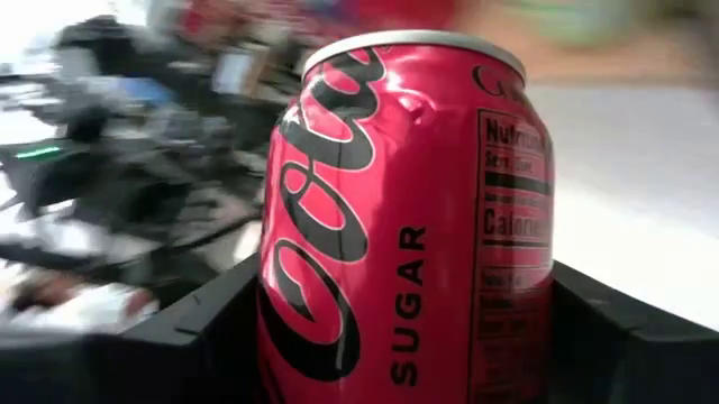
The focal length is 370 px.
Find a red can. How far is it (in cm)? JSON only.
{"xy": [410, 225], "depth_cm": 6.2}
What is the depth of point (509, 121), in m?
0.07
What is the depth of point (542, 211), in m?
0.07
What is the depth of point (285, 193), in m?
0.07
